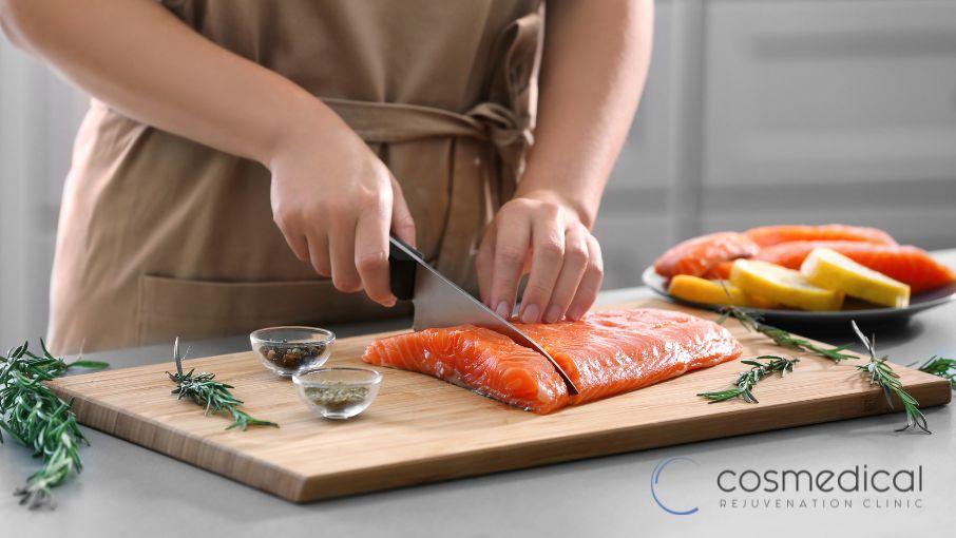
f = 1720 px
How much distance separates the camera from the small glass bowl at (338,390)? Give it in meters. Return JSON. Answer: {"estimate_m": 1.05}
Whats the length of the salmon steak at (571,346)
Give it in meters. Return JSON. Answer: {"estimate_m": 0.25}
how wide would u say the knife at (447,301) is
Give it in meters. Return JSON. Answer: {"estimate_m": 0.04}
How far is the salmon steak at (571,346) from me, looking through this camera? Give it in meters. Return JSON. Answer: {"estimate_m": 1.17}
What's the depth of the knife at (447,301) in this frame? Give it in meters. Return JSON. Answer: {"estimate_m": 1.23}
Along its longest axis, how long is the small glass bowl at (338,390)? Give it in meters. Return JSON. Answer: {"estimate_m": 0.05}
